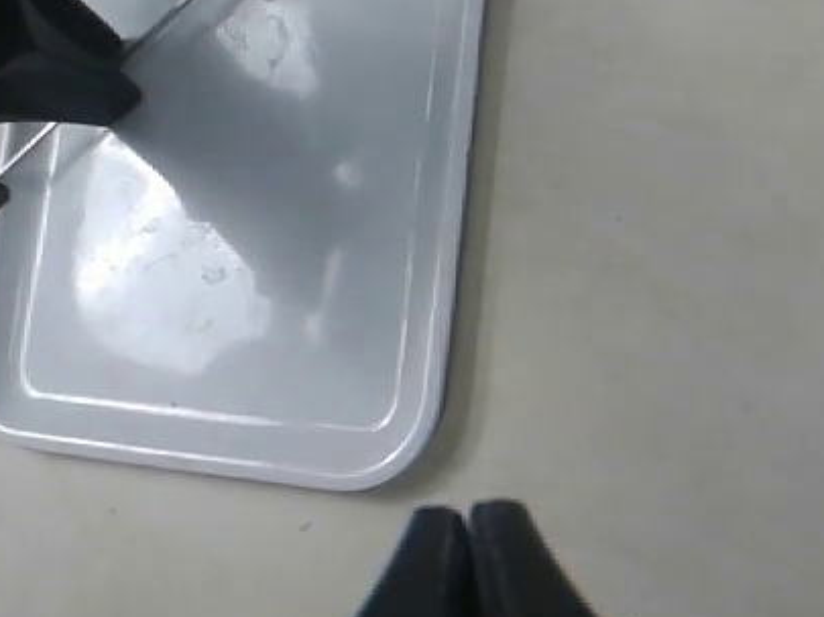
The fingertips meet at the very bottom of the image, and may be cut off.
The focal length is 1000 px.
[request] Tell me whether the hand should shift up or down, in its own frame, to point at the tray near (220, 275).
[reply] Down
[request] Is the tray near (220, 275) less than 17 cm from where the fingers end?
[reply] No
